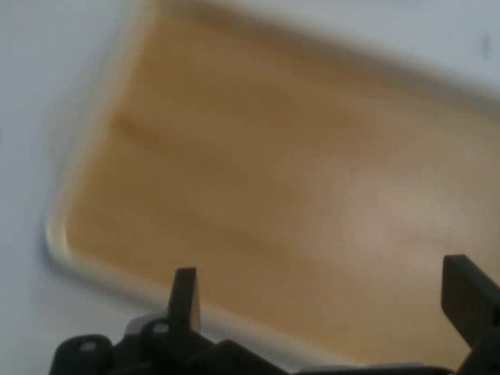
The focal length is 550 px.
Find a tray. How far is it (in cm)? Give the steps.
Pixel: (291, 214)
Opposite edges: (252, 336), (351, 50)
Span in the image = sqrt((351 - 252)^2 + (336 - 50)^2) = 303 px
True span: about 20.1 cm
Distance from the camera = focal length * true span / span in the image = 550 * 20.1 / 303 = 36.5 cm
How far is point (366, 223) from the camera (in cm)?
35.0
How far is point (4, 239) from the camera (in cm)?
34.8
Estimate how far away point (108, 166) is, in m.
0.359
